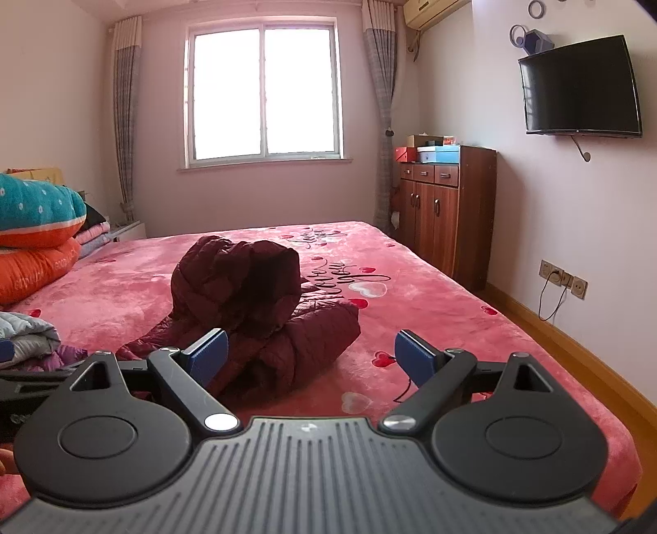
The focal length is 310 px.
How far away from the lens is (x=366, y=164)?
2465 millimetres

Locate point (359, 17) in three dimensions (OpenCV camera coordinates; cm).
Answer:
(28.7, -227.2, 197.3)

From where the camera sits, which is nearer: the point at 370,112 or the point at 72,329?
the point at 72,329

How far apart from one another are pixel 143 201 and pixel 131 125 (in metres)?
0.689

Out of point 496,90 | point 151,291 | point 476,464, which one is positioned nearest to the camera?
point 476,464

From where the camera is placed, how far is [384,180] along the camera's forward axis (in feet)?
8.083

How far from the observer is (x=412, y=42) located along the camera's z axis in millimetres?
1965

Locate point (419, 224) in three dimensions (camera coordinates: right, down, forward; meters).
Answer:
(0.658, -0.372, 2.098)

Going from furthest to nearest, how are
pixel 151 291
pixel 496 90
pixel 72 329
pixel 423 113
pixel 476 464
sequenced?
pixel 423 113 → pixel 496 90 → pixel 151 291 → pixel 72 329 → pixel 476 464

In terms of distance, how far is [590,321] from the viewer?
98.3 cm

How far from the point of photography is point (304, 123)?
234.5cm

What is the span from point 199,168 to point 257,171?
493mm

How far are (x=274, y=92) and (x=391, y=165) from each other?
1.166 meters

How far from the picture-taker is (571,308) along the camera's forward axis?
3.606ft

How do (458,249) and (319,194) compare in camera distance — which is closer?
(458,249)

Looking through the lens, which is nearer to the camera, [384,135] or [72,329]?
[72,329]

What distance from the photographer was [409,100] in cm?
224.6

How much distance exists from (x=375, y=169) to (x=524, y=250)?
4.836ft

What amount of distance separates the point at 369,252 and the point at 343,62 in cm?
203.3

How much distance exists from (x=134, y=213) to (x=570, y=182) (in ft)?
9.927

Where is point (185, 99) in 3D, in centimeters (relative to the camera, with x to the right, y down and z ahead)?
(-118.6, -149.0, 206.8)

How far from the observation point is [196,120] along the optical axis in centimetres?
217.9

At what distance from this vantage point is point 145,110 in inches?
79.18
